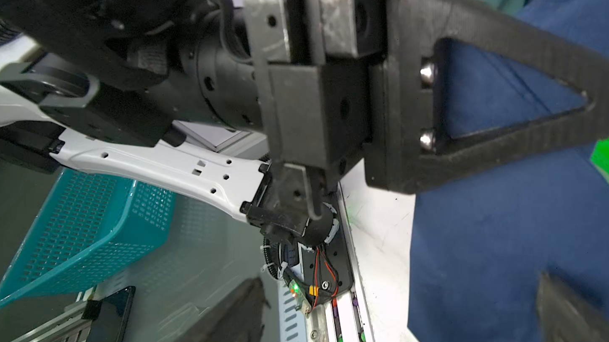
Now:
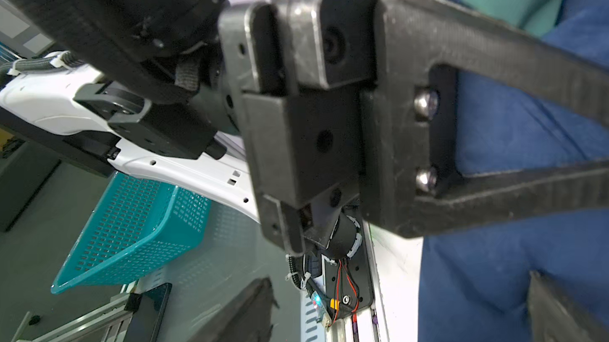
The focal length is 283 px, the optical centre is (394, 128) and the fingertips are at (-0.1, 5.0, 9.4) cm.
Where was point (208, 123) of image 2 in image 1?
[172, 110]
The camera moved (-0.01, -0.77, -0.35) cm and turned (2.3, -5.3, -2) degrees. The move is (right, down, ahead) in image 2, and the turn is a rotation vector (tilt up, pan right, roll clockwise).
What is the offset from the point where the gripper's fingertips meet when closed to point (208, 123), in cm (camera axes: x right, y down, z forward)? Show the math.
Same point in image 1: (172, 110)
Lens distortion: small
With the camera's turn undone = (172, 110) rotated by (-2.3, 5.3, 2) degrees = (212, 115)
Disparity in y = 115 - 123 = -8 px, too small to triangulate
Estimated depth ≈ 16.1 cm
Right of the camera = (x - centre x) × depth / focal length = (208 - 394) × 16.1 / 283 = -10.6 cm
Down from the camera = (y - centre y) × depth / focal length = (123 - 128) × 16.1 / 283 = -0.3 cm
Offset = (right, down, depth) - fingertips = (-10.6, -0.3, 16.1) - (-0.1, 5.0, 9.4) = (-10.5, -5.3, 6.7) cm
Between the fingers? no
